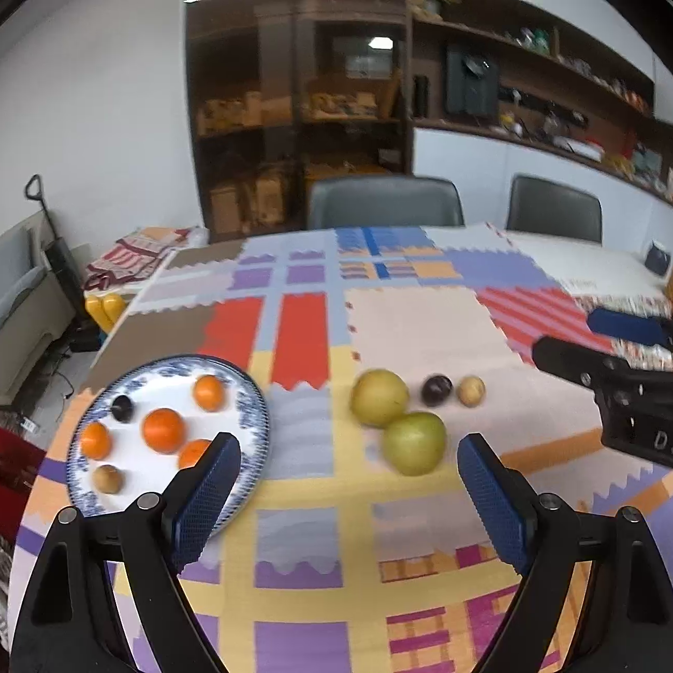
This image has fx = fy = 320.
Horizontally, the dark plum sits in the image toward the left.
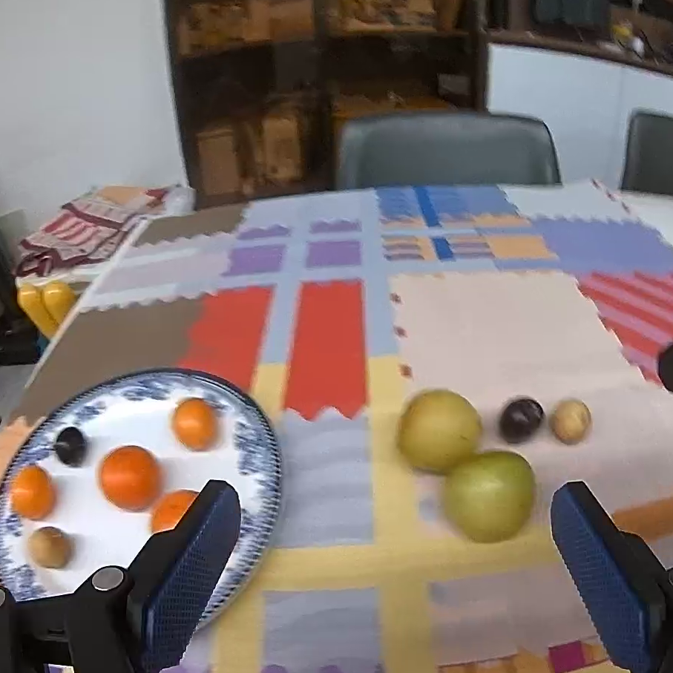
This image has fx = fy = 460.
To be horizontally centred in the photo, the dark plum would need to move right.
